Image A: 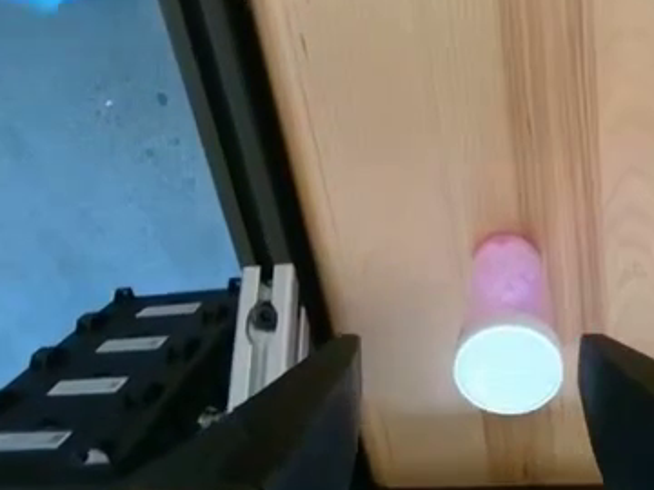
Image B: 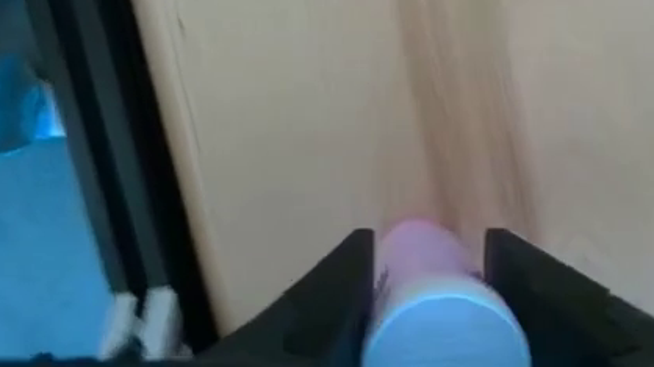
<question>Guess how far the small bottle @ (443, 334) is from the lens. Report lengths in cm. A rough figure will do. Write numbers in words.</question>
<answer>Seven centimetres.</answer>
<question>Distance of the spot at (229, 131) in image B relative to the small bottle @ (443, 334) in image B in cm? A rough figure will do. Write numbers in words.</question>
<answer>Ten centimetres.</answer>
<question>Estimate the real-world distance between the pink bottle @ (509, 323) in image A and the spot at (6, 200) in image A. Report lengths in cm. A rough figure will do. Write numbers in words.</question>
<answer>One hundred twenty-eight centimetres.</answer>
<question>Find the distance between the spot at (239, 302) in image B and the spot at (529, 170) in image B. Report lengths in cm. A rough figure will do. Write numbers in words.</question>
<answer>Nine centimetres.</answer>
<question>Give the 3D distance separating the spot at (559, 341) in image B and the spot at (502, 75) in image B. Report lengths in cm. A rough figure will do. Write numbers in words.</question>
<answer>Eight centimetres.</answer>
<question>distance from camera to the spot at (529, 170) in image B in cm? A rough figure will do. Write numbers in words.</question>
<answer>Thirteen centimetres.</answer>
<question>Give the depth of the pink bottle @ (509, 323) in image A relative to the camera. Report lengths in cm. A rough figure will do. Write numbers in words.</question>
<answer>Thirteen centimetres.</answer>
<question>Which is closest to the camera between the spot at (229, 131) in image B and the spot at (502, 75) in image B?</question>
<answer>The spot at (502, 75) in image B.</answer>
